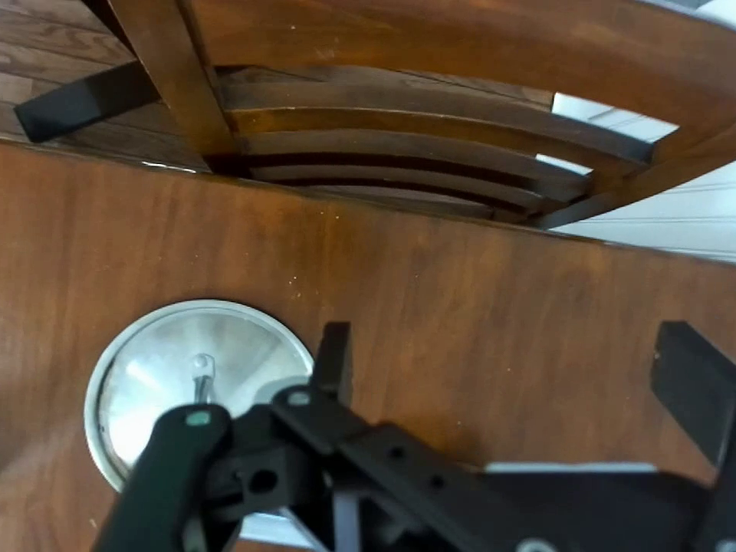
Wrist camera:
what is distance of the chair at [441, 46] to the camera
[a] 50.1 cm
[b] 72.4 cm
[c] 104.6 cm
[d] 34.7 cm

d

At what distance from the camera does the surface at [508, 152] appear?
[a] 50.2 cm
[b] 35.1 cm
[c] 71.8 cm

a

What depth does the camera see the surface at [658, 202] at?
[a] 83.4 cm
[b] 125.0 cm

a

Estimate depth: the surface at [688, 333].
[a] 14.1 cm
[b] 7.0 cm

a

